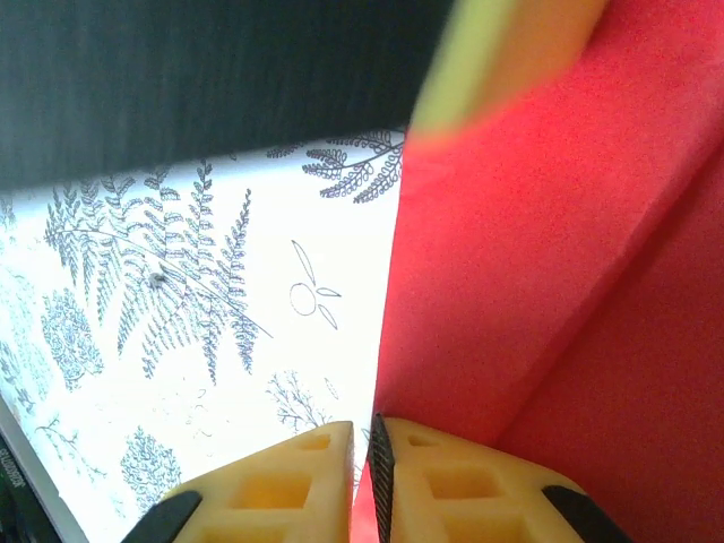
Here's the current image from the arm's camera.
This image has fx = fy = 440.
> What's the straight distance from the red paper near (543,260) over to the spot at pixel (585,302)? Report lengths in inches.
0.3
> Could you estimate how far the red paper near (543,260) is from the camera? Report lengths in inches.
2.6
> What is the distance between the camera and the spot at pixel (489,351)? Report lengths in inches.
3.0
> Measure the spot at pixel (434,361) to the spot at pixel (115,207), straight line. Report lengths in inches.
5.2
> As seen in the photo, which lies farther from the camera: the spot at pixel (225,498) or the spot at pixel (402,263)?
spot at pixel (402,263)
> Tell me which of the spot at pixel (434,361) and the spot at pixel (115,207) sits nearer to the lens.
spot at pixel (434,361)
